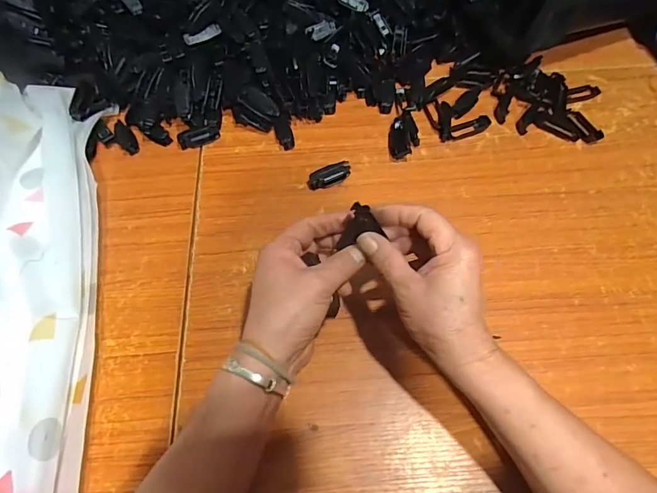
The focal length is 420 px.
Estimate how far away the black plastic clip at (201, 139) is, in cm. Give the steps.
Opposite edges: (177, 140), (220, 134)
True span: about 5.2 cm
Span in the image = sqrt((220 - 177)^2 + (140 - 134)^2) = 43 px
Distance = focal length * true span / span in the image = 420 * 5.2 / 43 = 50.8 cm
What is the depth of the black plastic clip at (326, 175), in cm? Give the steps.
Opposite edges: (307, 184), (350, 167)
True span: about 5.4 cm
Span in the image = sqrt((350 - 307)^2 + (184 - 167)^2) = 46 px
Distance = focal length * true span / span in the image = 420 * 5.4 / 46 = 49.3 cm
